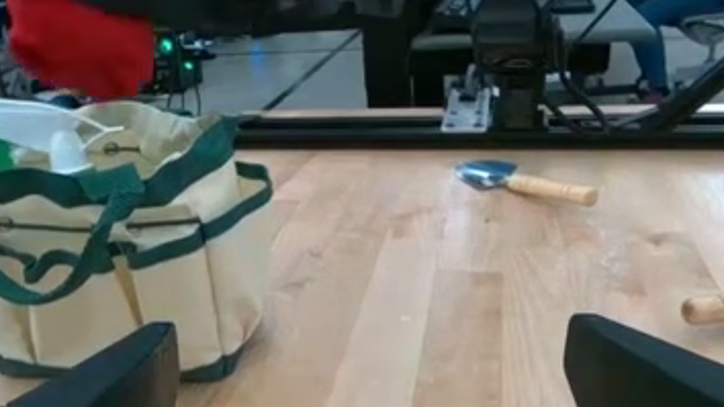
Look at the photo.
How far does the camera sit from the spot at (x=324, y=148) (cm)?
Depth: 79.0 cm.
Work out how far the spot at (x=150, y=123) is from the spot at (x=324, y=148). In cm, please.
That's roughly 40.5 cm.
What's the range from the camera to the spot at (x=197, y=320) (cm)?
About 33.7 cm.
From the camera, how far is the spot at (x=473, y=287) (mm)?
I'd estimate 475 mm.
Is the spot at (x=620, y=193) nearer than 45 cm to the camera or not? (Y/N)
N
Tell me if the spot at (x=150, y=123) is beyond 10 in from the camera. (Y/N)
Y
